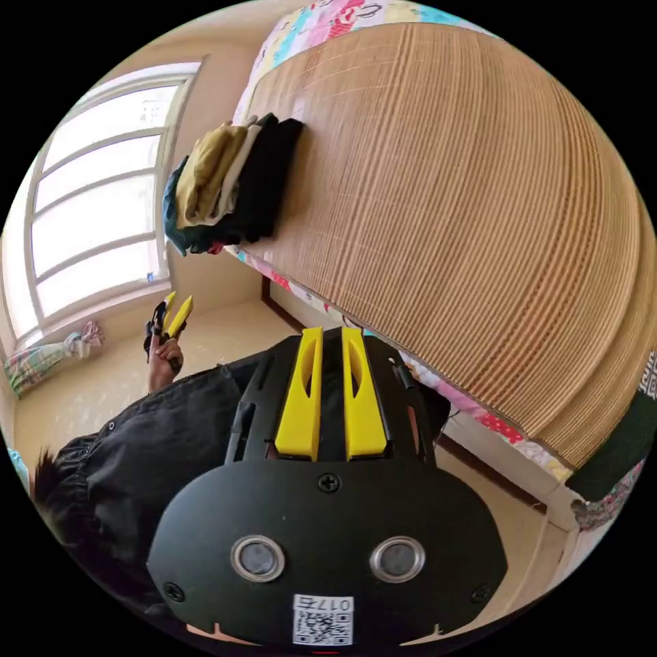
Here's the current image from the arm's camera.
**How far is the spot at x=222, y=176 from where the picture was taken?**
0.282 m.

